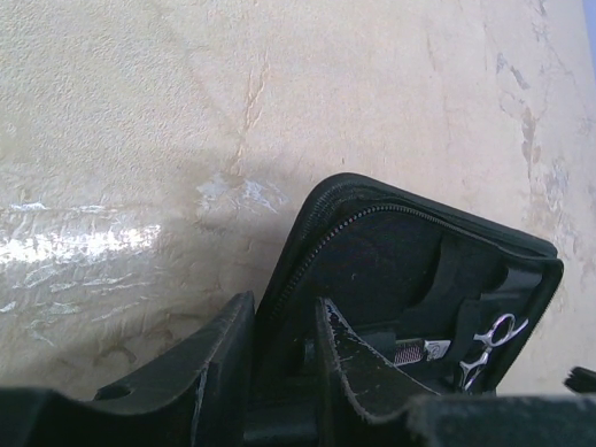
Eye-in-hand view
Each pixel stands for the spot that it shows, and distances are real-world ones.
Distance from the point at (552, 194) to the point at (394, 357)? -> 33.1cm
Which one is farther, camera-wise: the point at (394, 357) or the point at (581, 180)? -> The point at (581, 180)
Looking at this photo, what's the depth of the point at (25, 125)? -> 13.7cm
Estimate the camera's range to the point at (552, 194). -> 44.0cm
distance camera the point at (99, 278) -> 14.5cm
